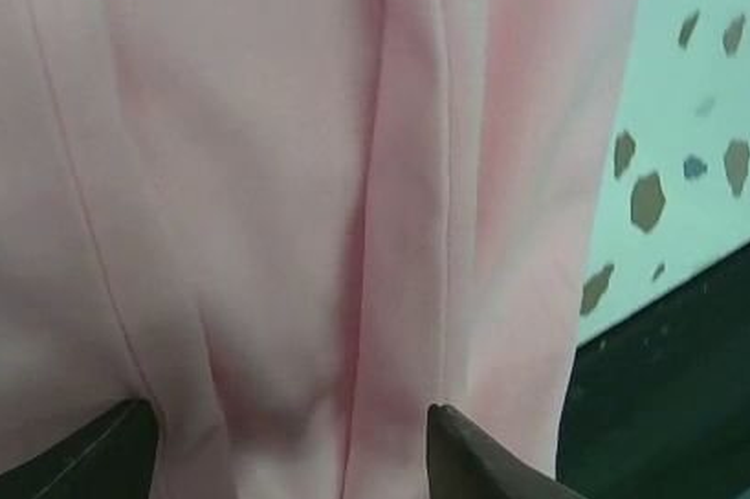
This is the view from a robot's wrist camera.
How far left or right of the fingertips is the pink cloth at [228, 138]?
That's 1.1 cm left.
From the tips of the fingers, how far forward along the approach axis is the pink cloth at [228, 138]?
Estimated 3.4 cm.
